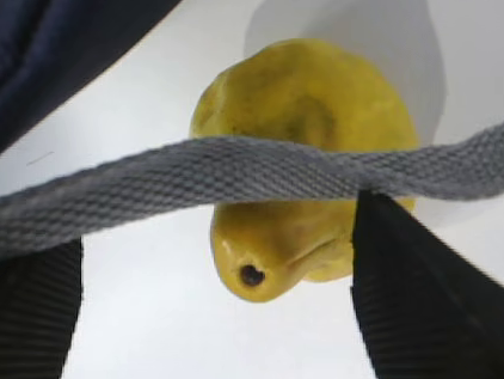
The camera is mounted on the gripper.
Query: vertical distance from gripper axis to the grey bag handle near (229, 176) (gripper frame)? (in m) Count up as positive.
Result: 0.018
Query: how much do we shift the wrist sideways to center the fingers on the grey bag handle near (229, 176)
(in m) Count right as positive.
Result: 0.003
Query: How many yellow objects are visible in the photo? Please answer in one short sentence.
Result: There is one yellow object visible.
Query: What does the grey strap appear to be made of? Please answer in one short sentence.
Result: The strap appears to be made of woven fabric.
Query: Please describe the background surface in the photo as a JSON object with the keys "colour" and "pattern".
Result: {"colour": "white", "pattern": "plain"}
